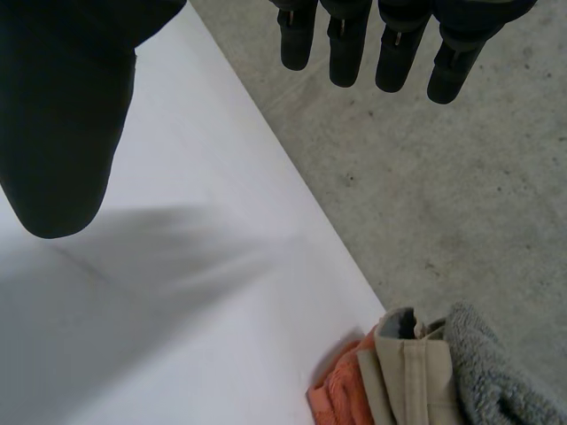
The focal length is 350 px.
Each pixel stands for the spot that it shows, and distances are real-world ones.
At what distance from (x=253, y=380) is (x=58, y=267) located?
0.146m

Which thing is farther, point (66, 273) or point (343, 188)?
point (343, 188)

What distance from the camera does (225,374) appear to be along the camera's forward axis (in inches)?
8.82

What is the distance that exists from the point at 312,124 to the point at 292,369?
475 millimetres

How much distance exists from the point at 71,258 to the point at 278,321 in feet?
0.597

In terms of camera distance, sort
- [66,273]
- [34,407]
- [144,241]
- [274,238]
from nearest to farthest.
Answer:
[34,407], [66,273], [144,241], [274,238]

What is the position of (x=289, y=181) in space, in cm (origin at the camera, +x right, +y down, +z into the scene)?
(1.5, -4.8, 58.3)

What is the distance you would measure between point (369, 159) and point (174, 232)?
0.442m

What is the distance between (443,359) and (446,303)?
41.0cm

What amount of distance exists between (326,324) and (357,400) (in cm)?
13.0

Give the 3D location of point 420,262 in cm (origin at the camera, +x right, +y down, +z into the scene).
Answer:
(24.0, 9.1, 59.8)

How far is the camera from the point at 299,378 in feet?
0.937

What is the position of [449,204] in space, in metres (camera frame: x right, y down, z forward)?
(0.280, -0.009, 0.575)

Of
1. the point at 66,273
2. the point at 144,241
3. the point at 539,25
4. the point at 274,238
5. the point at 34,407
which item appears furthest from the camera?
the point at 539,25

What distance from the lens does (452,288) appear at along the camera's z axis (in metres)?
0.581

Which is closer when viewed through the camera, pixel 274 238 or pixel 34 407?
pixel 34 407

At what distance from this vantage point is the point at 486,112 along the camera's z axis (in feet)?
1.794

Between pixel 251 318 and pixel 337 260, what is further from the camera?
pixel 337 260

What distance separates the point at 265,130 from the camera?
0.644 m

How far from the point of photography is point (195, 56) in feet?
1.811

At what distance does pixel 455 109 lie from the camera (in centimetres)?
56.3

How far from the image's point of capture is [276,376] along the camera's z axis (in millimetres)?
264

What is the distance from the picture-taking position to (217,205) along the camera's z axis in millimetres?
337
